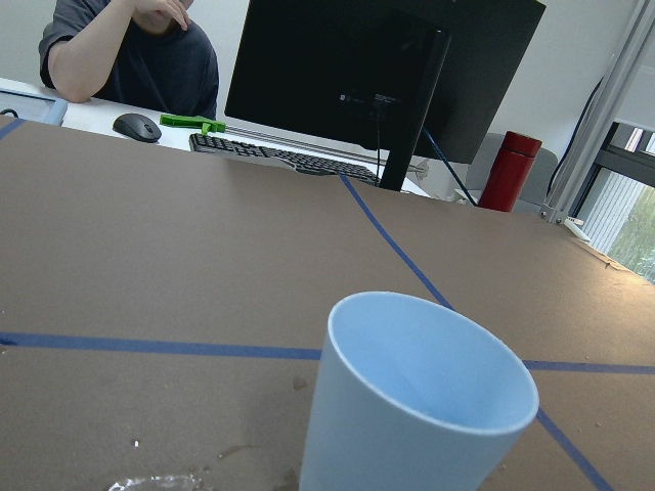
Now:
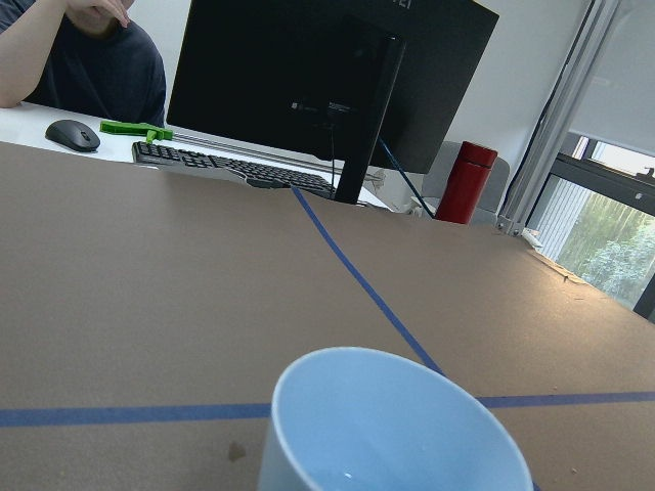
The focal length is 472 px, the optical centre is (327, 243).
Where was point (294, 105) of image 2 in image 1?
[342, 97]
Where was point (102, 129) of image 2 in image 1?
[162, 122]
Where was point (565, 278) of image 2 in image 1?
[607, 265]
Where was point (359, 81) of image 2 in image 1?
[405, 73]
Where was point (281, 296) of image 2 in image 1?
[333, 267]
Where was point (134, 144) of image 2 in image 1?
[191, 136]
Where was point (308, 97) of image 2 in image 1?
[356, 89]
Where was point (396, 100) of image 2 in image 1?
[441, 92]
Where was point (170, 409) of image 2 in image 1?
[244, 348]
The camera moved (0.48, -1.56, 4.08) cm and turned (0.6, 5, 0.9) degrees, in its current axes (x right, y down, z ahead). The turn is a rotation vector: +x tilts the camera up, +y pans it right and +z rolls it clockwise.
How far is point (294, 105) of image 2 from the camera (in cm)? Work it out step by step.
Same point in image 1: (342, 97)
Lens distortion: small
With the camera's turn undone = (342, 97) rotated by (-0.6, -5, -0.9) degrees = (299, 102)
Parallax in x = 299 − 294 = 5 px, too small to triangulate
Depth ≈ 72.5 cm
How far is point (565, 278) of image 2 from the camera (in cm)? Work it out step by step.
Same point in image 1: (607, 265)
Lens distortion: small
With the camera's turn undone = (607, 265) rotated by (-0.6, -5, -0.9) degrees = (554, 265)
Parallax in y = 265 − 278 = -13 px
Pixels from centre = 265 − 243 = 22 px
Depth = (focal length × move down − pixels from centre × move ahead) ÷ parallax = (472 × (-1.56) − 22 × 4.08) ÷ (-13) = (-736.32 − 89.76) ÷ (-13) = -826.08 ÷ (-13) = 63.5 cm
